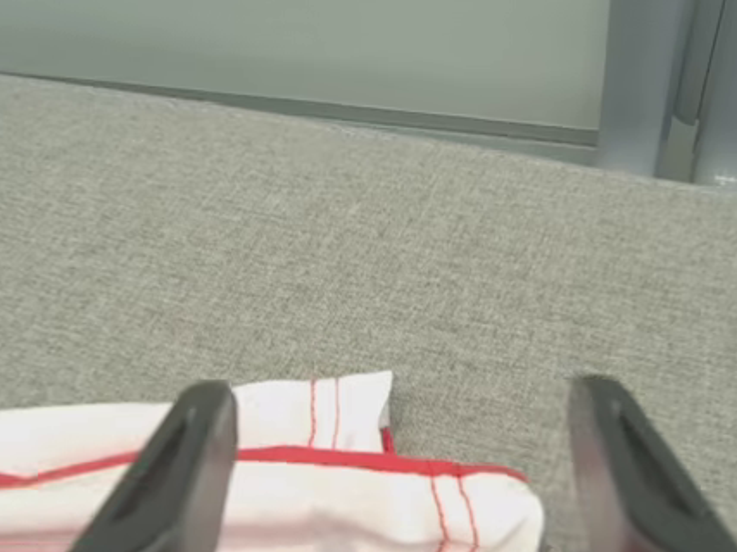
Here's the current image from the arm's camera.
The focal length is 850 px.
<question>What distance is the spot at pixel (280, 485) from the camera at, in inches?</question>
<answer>approximately 6.0 in</answer>
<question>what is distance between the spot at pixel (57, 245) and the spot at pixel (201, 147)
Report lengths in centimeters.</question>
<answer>approximately 4.9 cm</answer>
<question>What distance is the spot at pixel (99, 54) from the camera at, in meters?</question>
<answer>approximately 0.636 m</answer>
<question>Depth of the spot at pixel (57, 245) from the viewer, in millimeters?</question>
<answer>approximately 218 mm</answer>
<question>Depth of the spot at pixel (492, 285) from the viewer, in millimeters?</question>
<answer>approximately 193 mm</answer>
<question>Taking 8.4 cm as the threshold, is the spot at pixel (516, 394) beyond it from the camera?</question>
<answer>yes</answer>
